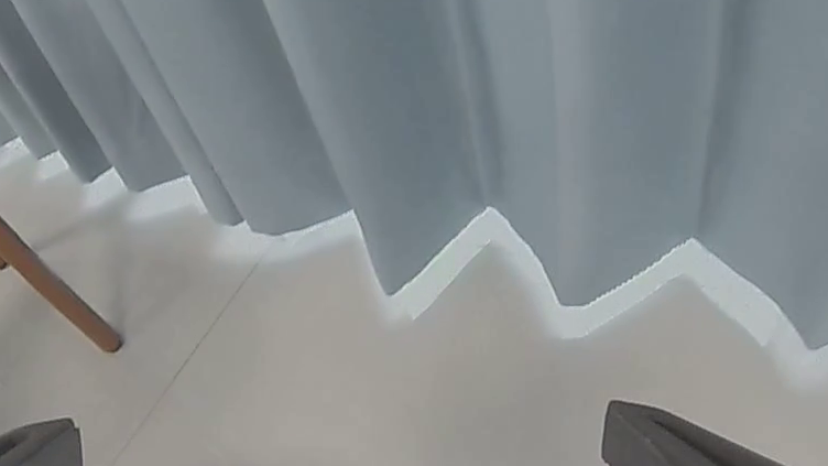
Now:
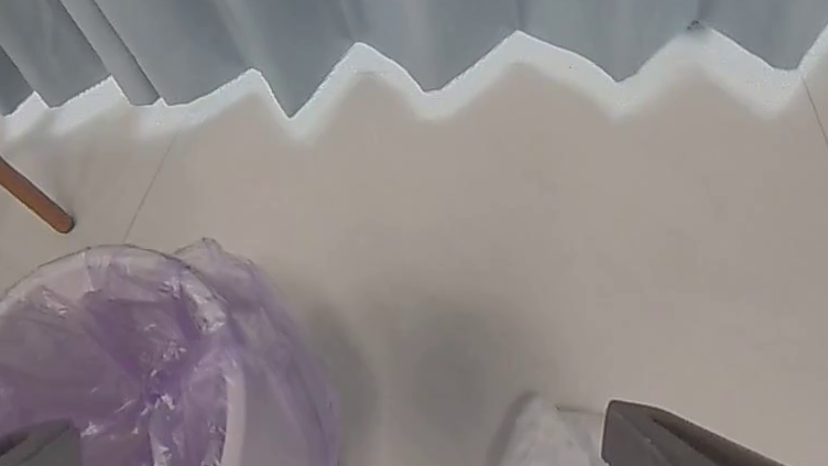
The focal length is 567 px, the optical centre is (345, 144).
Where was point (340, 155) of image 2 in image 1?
[436, 355]
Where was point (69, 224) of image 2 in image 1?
[116, 343]
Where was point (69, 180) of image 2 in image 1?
[130, 284]
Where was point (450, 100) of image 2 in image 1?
[591, 320]
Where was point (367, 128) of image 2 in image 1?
[479, 328]
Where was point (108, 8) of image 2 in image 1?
[192, 116]
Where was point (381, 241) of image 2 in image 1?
out of view
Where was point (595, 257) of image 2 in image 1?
out of view
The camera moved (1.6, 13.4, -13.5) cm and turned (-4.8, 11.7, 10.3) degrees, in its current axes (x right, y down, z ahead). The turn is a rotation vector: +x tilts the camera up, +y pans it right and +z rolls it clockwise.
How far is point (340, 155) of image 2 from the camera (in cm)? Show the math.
In image 1: (436, 355)
Lens distortion: too large to triangulate
Estimated depth ≈ 67.4 cm
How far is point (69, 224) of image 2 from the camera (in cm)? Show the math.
In image 1: (116, 343)
Lens distortion: too large to triangulate
Estimated depth ≈ 72.6 cm
